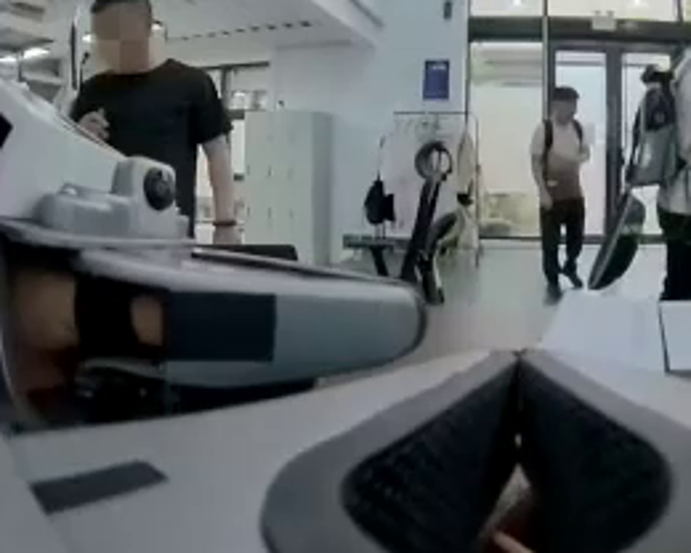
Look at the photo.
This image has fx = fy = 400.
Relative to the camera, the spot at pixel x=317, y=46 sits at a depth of 4.14m.
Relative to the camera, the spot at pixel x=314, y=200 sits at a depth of 4.27m.
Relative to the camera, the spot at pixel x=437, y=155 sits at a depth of 1.58m.
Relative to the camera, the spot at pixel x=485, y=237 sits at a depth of 4.17m.
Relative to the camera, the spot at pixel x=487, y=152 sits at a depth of 3.90m.
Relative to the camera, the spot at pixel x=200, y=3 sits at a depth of 3.49m.
